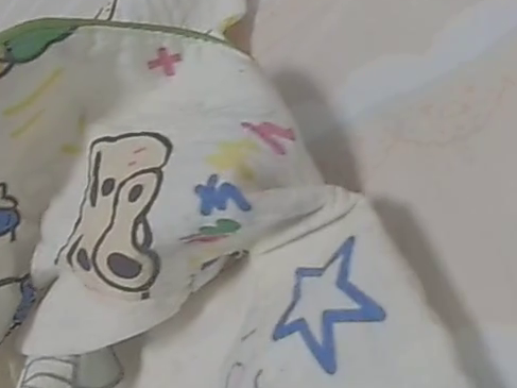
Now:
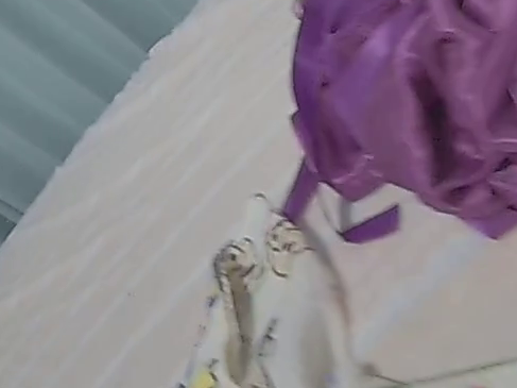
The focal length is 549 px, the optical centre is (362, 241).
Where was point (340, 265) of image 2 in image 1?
out of view
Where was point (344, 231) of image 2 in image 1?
out of view
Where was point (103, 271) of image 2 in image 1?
out of view
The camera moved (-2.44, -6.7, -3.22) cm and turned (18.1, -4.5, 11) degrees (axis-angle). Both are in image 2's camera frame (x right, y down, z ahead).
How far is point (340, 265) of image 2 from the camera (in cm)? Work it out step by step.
In image 1: out of view, so can't triangulate
Depth ≈ 27.3 cm
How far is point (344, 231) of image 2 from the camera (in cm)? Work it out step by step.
In image 1: out of view, so can't triangulate
Depth ≈ 28.3 cm
